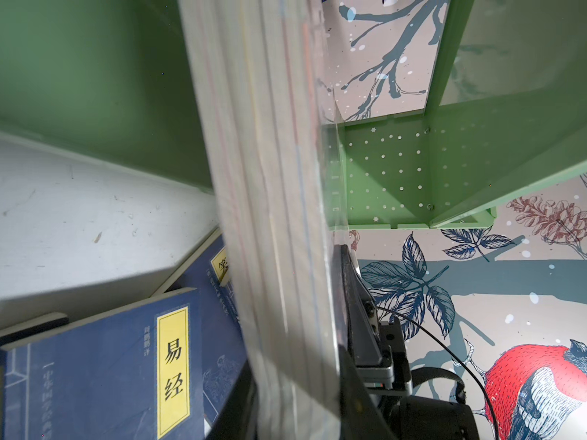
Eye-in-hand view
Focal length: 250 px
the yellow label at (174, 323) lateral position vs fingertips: left: 0.105 metres
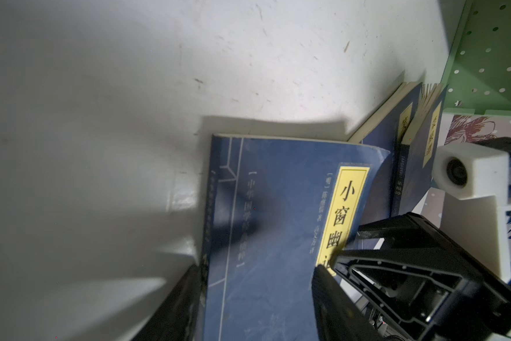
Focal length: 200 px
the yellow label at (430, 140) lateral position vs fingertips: right: 0.258 metres
